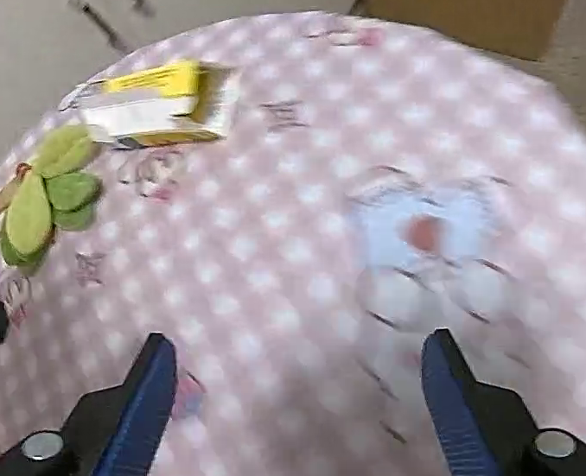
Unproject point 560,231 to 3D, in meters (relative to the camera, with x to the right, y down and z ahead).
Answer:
(0.125, -0.002, 0.227)

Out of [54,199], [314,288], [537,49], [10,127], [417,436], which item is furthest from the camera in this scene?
[537,49]

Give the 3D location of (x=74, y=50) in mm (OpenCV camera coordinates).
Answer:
(-314, -264, 684)

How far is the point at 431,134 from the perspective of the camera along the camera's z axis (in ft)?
0.898

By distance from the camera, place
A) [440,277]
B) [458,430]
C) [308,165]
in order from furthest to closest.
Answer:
[308,165] → [440,277] → [458,430]

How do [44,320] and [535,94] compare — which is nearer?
[535,94]

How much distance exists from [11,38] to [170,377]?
2.173 feet

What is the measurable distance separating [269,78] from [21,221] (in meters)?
0.200

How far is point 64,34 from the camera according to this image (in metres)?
0.661

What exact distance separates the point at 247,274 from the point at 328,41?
15.8 cm

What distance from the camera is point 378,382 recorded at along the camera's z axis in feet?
0.774

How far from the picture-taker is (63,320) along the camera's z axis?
324mm

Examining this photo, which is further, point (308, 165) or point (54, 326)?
point (54, 326)

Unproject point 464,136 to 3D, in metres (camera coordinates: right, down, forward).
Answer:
(0.090, -0.052, 0.265)

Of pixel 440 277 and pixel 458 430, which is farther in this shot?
pixel 440 277

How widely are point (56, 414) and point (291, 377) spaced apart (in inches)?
6.27

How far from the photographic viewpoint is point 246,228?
29.6cm

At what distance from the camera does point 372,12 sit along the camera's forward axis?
120.8 cm

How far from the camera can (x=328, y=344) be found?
0.829 ft

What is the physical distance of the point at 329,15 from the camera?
1.100 ft

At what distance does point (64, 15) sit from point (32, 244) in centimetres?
45.8

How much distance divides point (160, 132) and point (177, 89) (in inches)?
1.42

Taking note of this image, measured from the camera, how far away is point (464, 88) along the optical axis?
27.6cm
